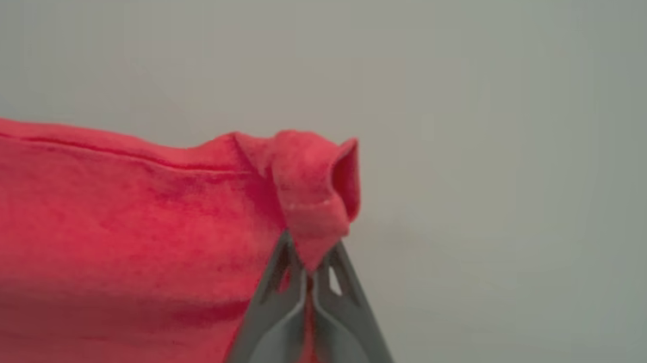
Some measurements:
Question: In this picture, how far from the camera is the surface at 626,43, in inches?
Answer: Around 11.2 in.

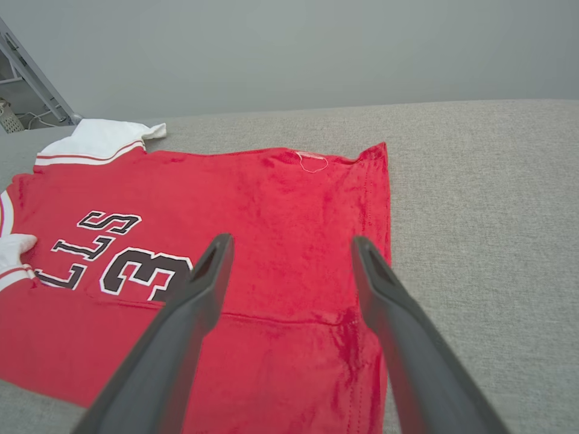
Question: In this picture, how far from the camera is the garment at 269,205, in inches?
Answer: Around 10.4 in.

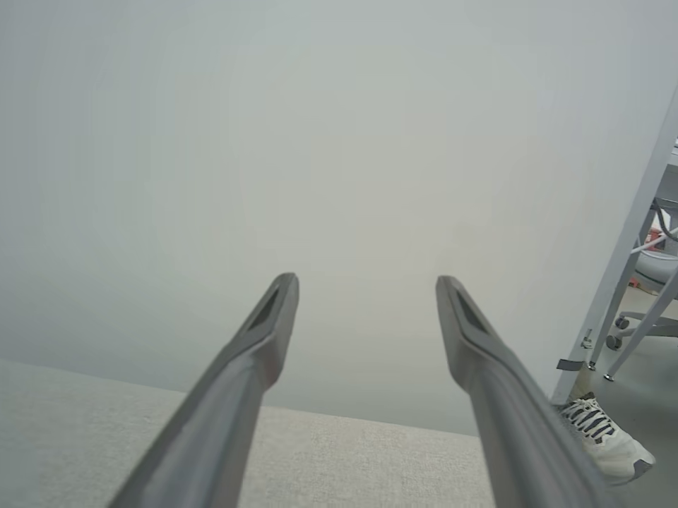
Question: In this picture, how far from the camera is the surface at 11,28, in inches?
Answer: Around 18.1 in.

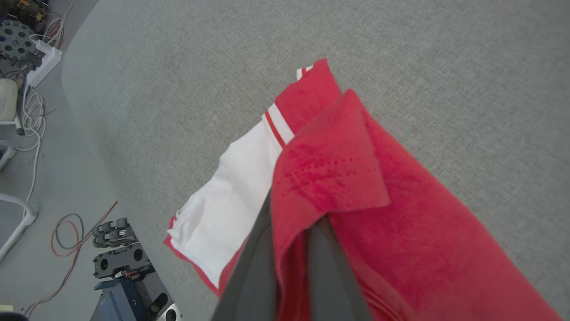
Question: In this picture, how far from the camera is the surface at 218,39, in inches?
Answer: Around 8.9 in.

